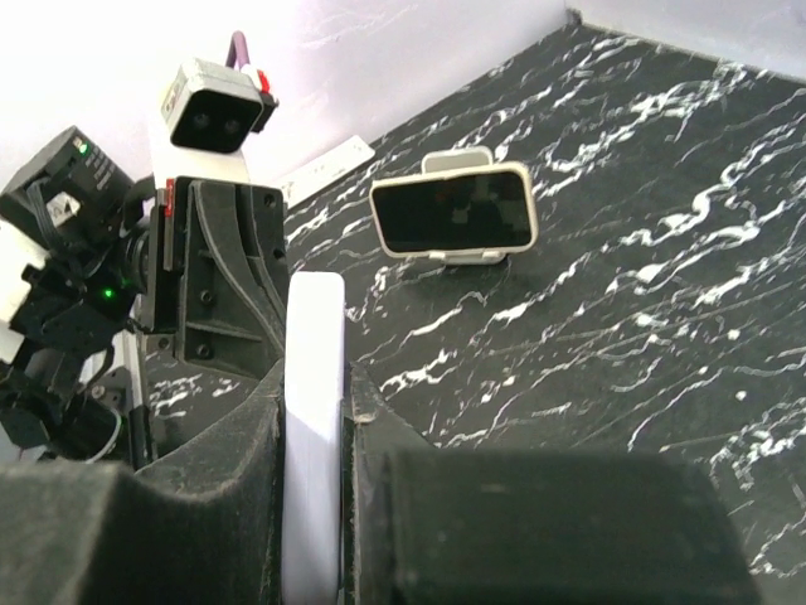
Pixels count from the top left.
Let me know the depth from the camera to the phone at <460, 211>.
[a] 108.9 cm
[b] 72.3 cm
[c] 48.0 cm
c
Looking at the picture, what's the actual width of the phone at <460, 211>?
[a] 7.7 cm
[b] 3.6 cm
a
